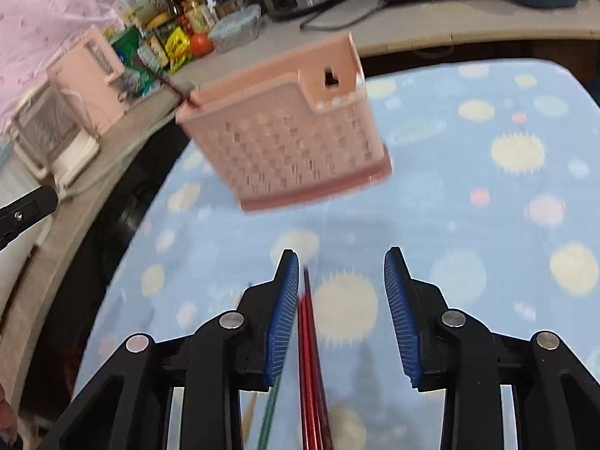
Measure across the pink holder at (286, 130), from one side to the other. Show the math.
Real size: about 15.7 cm
Edge pixels: (259, 64), (304, 201)
Size in the image = sqrt((304 - 259)^2 + (201 - 64)^2) = 144 px
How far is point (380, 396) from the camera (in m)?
0.194
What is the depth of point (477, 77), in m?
0.429
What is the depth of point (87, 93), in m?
0.569
